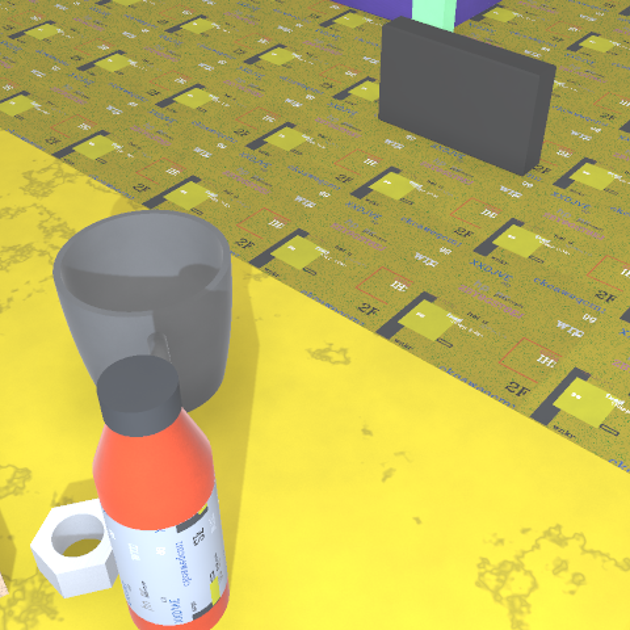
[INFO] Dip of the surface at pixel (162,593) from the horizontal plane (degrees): 90
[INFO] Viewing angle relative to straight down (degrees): 49
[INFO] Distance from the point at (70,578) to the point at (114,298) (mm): 180
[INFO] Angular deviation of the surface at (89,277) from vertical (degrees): 4
